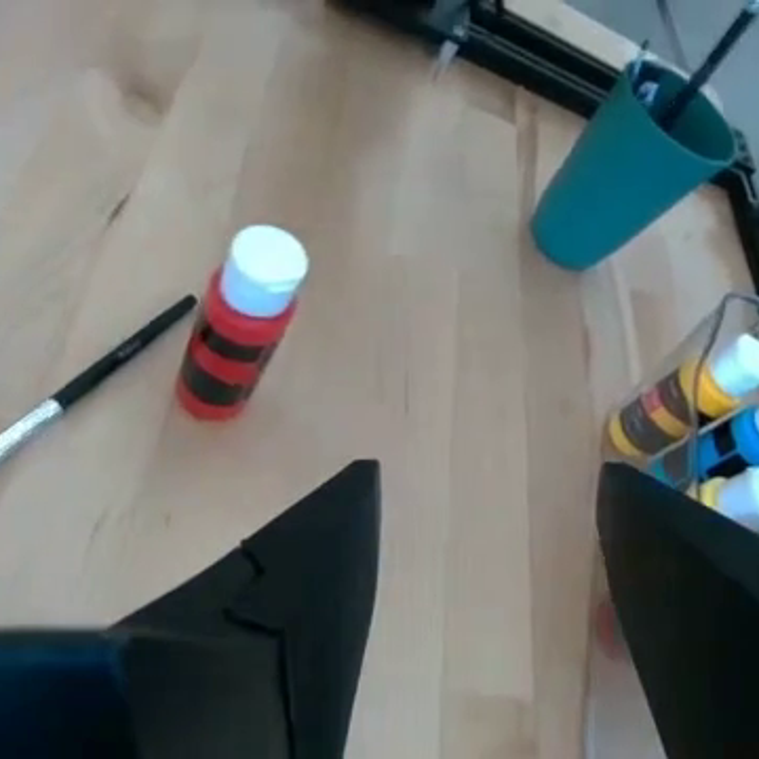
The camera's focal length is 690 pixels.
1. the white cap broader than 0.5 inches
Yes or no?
yes
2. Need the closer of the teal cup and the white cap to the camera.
Looks like the white cap.
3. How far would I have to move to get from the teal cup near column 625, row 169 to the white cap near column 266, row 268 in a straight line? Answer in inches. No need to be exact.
Around 10 inches.
